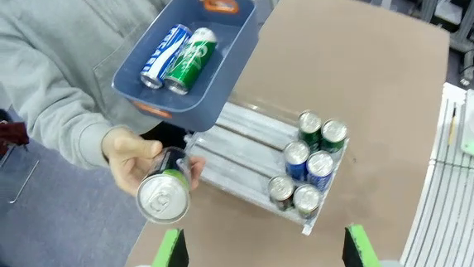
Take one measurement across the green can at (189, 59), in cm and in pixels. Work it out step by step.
Real span ≈ 5.0 cm
Edge pixels: (180, 53), (202, 68)
Span in the image = √((202 - 180)² + (68 - 53)²) = 27 px
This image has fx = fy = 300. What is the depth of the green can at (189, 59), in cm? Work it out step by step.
Distance from the camera = focal length · real span / span in the image = 300 · 5.0 / 27 = 55.6 cm
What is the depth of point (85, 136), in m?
0.408
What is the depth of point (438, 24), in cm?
176.7
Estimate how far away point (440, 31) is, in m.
0.843
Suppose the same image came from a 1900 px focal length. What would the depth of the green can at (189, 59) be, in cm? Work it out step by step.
Distance from the camera = focal length · real span / span in the image = 1900 · 5.0 / 27 = 351.9 cm
